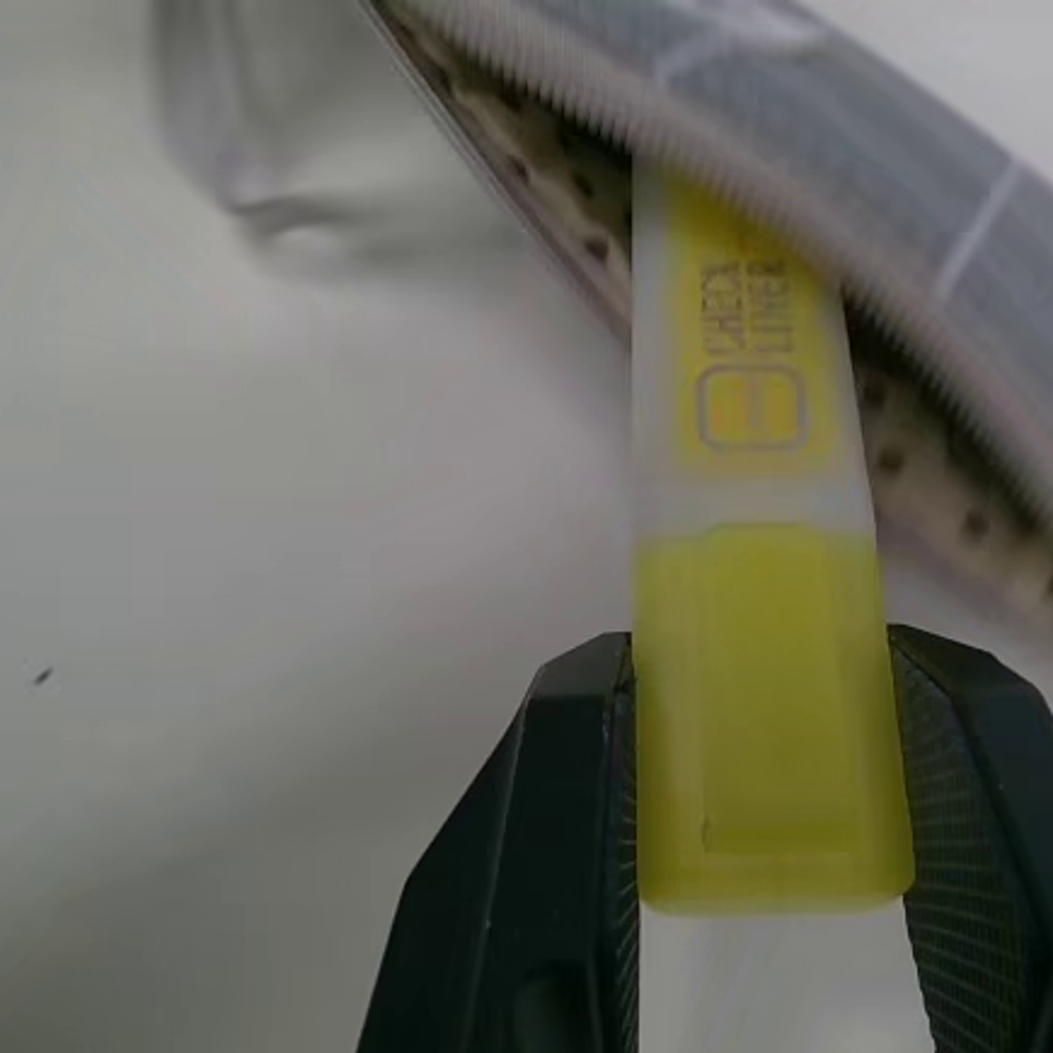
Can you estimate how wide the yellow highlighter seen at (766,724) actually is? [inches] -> 0.9 inches
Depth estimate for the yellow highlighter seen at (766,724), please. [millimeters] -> 86 millimeters
